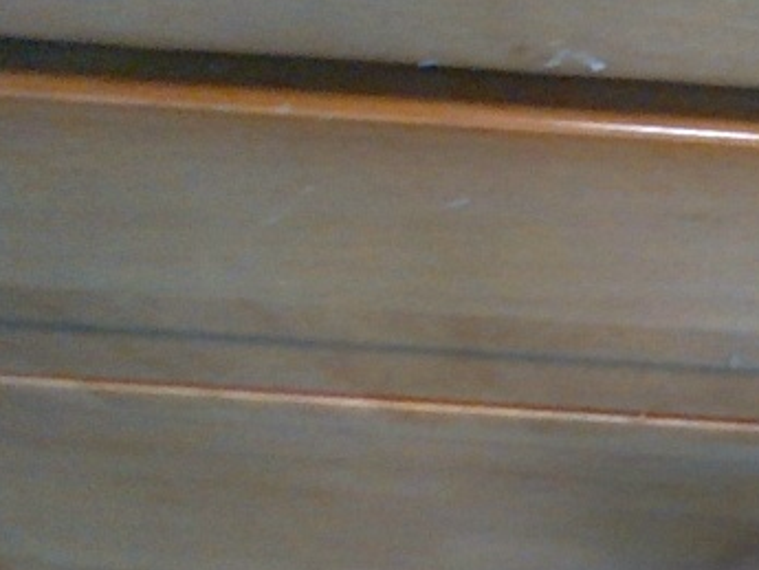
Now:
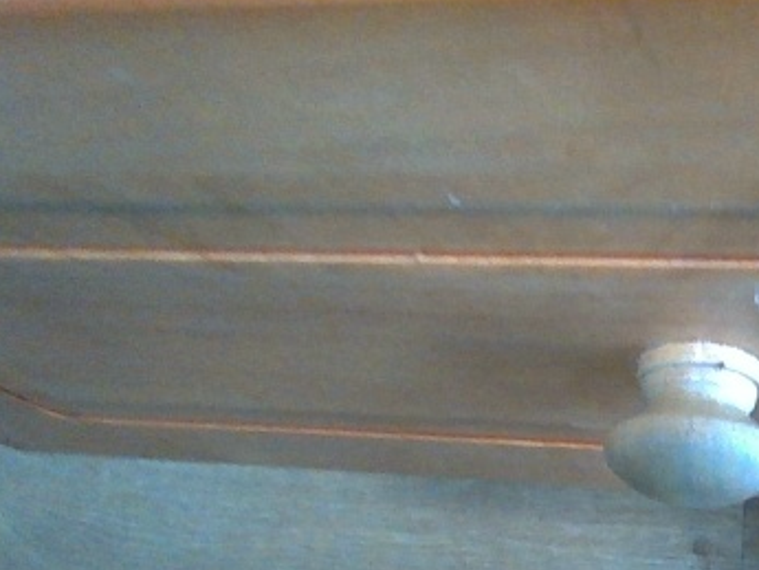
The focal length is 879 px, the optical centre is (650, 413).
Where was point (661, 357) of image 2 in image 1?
moved
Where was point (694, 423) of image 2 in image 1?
moved
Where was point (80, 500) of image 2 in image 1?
out of view
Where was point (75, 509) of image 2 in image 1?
out of view
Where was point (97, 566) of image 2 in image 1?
out of view
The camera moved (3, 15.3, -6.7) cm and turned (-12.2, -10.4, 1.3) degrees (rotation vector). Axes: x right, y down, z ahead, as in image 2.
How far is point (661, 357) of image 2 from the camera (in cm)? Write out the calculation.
Same point in image 1: it moved, so can't triangulate
Estimated depth ≈ 10.6 cm
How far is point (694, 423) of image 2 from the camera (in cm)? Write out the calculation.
Same point in image 1: it moved, so can't triangulate
Estimated depth ≈ 9.5 cm
